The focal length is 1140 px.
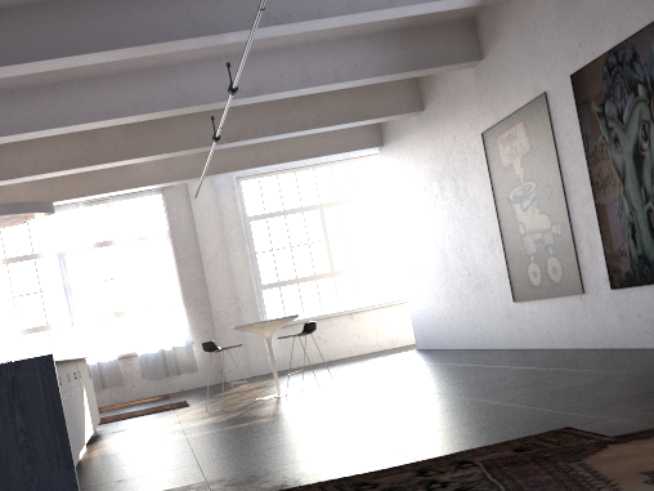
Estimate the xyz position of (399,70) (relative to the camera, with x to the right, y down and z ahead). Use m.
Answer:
(0.85, -2.03, 13.44)

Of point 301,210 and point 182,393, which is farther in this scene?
point 301,210

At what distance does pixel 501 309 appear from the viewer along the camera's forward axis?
14.5 meters

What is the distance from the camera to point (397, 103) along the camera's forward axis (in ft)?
53.8

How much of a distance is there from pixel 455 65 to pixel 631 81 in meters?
3.90

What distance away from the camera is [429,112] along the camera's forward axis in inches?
638

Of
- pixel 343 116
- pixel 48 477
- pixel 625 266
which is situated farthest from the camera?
pixel 343 116

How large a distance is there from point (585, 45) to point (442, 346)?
307 inches

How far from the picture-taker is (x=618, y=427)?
5.89 metres

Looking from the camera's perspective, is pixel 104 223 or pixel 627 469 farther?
pixel 104 223

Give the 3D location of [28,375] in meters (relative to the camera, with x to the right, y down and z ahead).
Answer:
(-1.94, 0.85, 7.40)

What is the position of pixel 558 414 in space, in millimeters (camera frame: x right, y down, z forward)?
(1414, 1032, 6911)

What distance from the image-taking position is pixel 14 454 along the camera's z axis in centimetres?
734

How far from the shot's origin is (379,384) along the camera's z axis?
12564 millimetres

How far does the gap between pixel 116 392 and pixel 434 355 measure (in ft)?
23.2

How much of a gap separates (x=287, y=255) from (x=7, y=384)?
14.6m

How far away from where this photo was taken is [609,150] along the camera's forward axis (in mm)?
10571

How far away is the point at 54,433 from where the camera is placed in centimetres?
739

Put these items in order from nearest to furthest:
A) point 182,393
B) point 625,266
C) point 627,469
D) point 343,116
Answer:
point 627,469 < point 625,266 < point 343,116 < point 182,393

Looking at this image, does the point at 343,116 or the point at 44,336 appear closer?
the point at 343,116

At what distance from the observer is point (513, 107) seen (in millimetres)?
12884

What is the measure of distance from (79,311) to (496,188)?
9.80 metres

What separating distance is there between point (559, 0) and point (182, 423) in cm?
592
